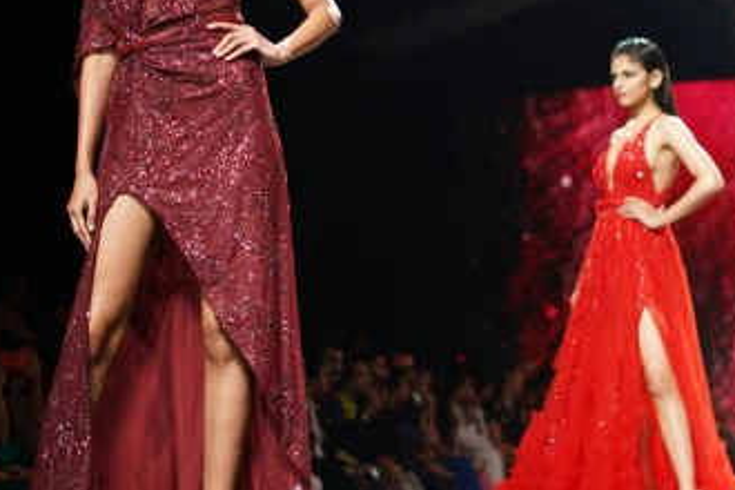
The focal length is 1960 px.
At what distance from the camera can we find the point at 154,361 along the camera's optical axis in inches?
129

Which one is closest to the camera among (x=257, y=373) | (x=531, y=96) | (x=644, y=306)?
(x=257, y=373)

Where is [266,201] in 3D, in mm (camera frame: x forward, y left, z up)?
(3112, 161, 69)

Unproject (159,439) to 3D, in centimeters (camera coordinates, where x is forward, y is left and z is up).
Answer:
(328, 34, -32)

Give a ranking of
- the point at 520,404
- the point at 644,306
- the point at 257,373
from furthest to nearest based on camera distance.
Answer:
the point at 520,404
the point at 644,306
the point at 257,373

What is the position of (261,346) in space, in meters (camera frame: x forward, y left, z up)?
(3.10, 0.17, -0.16)

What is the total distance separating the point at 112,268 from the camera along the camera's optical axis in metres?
3.08

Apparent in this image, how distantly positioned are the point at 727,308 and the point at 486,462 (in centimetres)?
408

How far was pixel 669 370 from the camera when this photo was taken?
5244mm

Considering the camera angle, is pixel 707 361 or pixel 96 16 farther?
pixel 707 361

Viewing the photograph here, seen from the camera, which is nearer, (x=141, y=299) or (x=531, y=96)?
(x=141, y=299)

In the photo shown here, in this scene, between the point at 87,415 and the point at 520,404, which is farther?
the point at 520,404

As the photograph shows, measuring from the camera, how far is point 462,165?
14698 millimetres

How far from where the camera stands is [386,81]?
14.0 meters

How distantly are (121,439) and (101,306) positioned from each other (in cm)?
29

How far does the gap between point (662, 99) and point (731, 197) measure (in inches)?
354

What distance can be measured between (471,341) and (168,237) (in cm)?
1146

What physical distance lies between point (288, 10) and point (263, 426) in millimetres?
8799

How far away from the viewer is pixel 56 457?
3.10 meters

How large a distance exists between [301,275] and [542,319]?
213 centimetres

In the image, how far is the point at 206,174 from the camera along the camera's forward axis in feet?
10.1

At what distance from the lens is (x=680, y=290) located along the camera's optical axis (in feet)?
17.8

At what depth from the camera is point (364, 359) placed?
10.4 m
